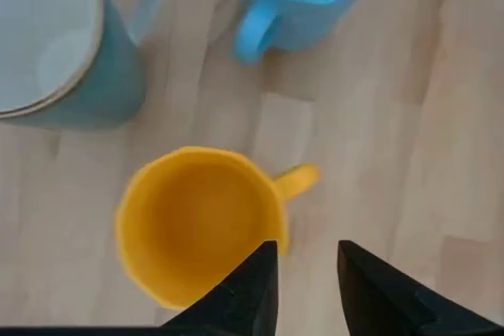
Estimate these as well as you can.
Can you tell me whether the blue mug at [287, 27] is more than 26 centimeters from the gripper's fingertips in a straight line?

no

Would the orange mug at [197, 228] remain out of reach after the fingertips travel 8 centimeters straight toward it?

yes

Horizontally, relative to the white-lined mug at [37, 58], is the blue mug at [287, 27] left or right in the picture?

right

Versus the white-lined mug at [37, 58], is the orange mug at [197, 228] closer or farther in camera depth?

farther

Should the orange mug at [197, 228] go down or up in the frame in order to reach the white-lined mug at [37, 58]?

up

